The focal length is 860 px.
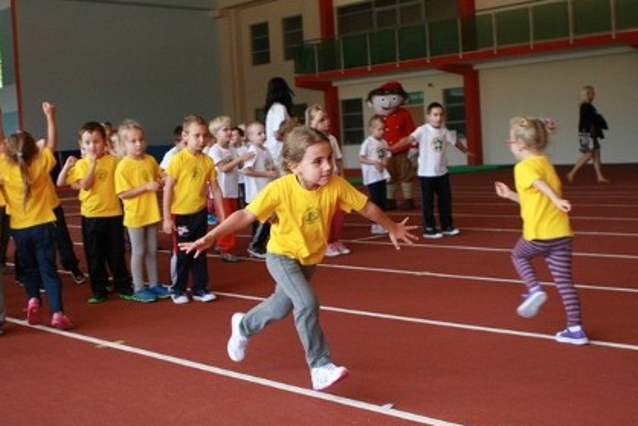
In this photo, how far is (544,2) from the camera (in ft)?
84.5

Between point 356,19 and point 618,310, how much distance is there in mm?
26296

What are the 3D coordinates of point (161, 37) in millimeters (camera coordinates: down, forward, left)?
(-7034, 34110, 6332)

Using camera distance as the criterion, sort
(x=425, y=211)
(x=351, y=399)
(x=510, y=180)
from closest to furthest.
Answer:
1. (x=351, y=399)
2. (x=425, y=211)
3. (x=510, y=180)

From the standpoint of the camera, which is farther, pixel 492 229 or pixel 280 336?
pixel 492 229

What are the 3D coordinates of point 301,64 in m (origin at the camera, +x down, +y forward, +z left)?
(-5.45, 31.50, 0.65)

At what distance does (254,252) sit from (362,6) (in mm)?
22156

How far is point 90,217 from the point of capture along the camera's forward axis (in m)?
8.20

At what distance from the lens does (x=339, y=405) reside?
466cm

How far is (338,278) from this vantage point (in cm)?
874

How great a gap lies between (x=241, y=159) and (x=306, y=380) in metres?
4.65

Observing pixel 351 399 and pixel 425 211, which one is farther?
pixel 425 211

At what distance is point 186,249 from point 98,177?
12.0 ft

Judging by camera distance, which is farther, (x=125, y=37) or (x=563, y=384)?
(x=125, y=37)

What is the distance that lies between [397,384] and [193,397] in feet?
3.88

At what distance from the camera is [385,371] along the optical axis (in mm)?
5295

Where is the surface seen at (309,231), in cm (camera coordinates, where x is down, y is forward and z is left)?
(11, 500, 6)

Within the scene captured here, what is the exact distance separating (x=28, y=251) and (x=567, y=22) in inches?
817

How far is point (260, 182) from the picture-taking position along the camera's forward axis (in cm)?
1065

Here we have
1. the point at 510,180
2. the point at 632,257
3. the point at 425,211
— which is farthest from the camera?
the point at 510,180

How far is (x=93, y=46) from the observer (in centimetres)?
3196

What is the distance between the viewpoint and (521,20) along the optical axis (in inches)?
1009

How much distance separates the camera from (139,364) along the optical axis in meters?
5.71
